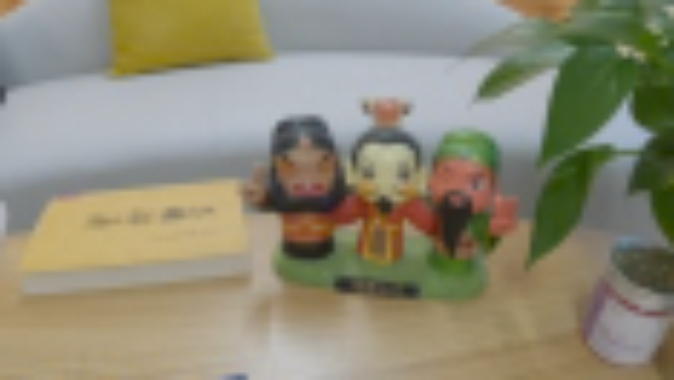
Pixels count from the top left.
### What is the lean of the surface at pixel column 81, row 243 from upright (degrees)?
88°.

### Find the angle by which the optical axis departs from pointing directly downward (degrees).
61°.

